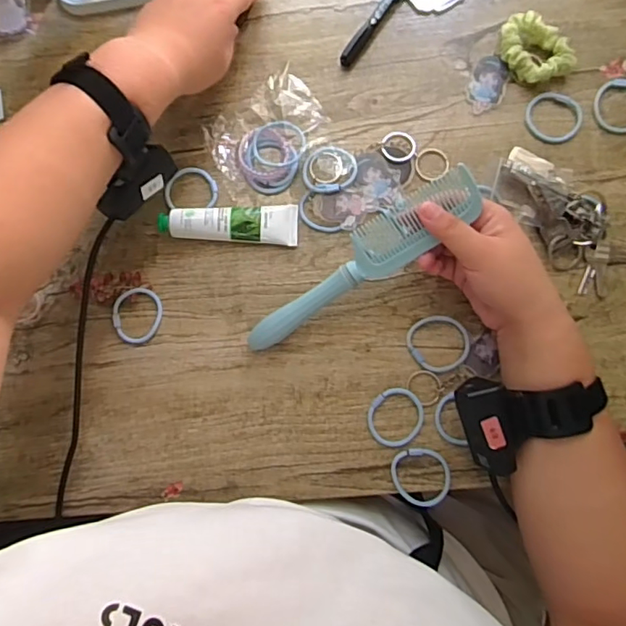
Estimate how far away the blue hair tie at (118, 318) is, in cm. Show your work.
Opposite edges: (137, 287), (137, 346)
Physical size ≈ 5.3 cm
Apparent size = 346 − 287 = 59 px
Focal length ≈ 540 px
Distance from the camera = focal length × physical size / apparent size = 540 × 5.3 / 59 = 48.5 cm
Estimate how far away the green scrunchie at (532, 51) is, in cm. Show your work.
Opposite edges: (511, 15), (557, 77)
Physical size ≈ 7.0 cm
Apparent size = √((557 − 511)² + (77 − 15)²) = 77 px
Distance from the camera = focal length × physical size / apparent size = 540 × 7.0 / 77 = 49.1 cm
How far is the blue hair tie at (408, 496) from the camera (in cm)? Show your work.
Opposite edges: (420, 448), (420, 508)
Physical size ≈ 5.0 cm
Apparent size = 508 − 448 = 60 px
Distance from the camera = focal length × physical size / apparent size = 540 × 5.0 / 60 = 45.0 cm
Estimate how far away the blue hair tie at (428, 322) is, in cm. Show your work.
Opposite edges: (406, 344), (470, 344)
Physical size ≈ 5.5 cm
Apparent size = 470 − 406 = 64 px
Distance from the camera = focal length × physical size / apparent size = 540 × 5.5 / 64 = 46.4 cm
